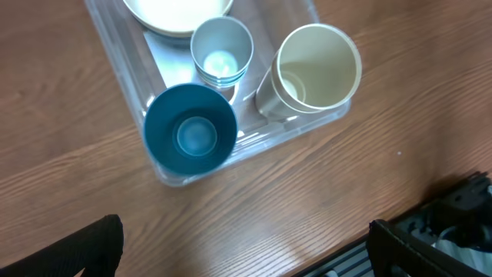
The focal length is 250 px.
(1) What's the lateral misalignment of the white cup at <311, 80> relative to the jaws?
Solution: 3.7 in to the right.
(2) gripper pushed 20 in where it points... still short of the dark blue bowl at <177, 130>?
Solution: No.
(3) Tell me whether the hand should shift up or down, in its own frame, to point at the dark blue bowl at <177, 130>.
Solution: Down.
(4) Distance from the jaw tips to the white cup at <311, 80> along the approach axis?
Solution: 11.4 in.
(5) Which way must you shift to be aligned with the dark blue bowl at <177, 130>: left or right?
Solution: Left.
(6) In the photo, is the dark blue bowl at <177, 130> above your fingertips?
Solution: Yes.
